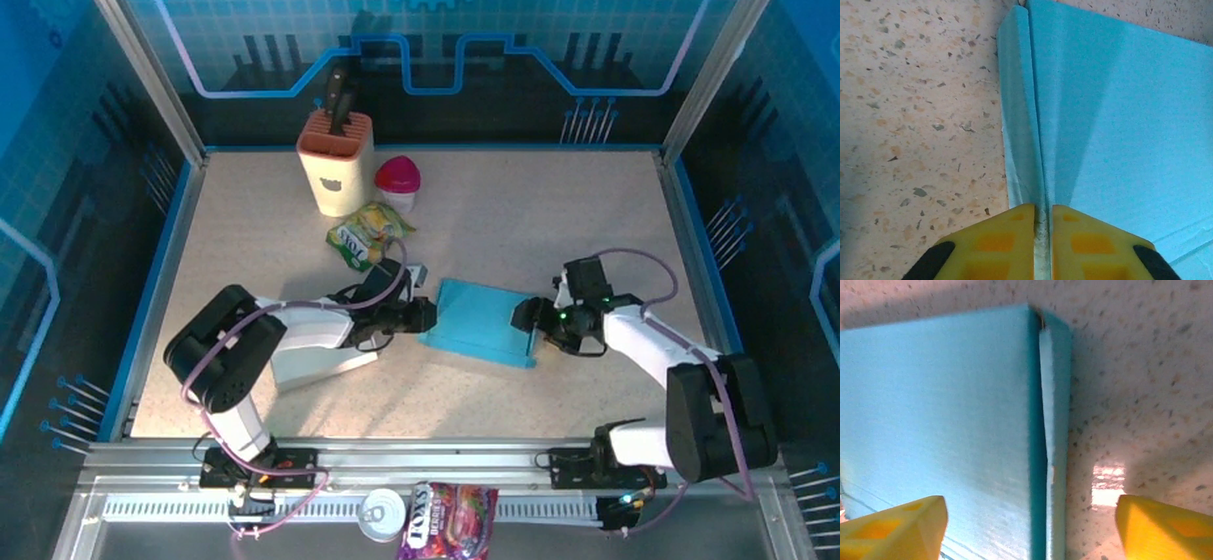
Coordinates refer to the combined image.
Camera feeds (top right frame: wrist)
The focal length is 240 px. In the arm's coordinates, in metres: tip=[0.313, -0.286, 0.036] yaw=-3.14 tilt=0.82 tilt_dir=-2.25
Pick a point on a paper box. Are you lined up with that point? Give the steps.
Paper box: at (1127, 123)
Where the gripper would land if it went straight down: (1013, 208)
Gap right in the picture ~ 0.062 m
Gap up in the picture ~ 0.044 m
Picture right, in the arm's axes = (cos(yaw), sin(yaw)) = (cos(-3.14), sin(-3.14)) = (-1.000, -0.002)
Picture up, in the arm's axes = (-sin(yaw), cos(yaw)) = (0.002, -1.000)
Move = gap right * picture right + gap up * picture up = 0.062 * (-1.000, -0.002) + 0.044 * (0.002, -1.000) = (-0.062, -0.044) m
Target = tip + move = (0.313, -0.286) + (-0.062, -0.044) = (0.251, -0.330) m
Length of the move = sqrt((-0.062)**2 + (-0.044)**2) = 0.076 m
Lined up (within 0.02 m)? 0.076 >= 0.02, so no
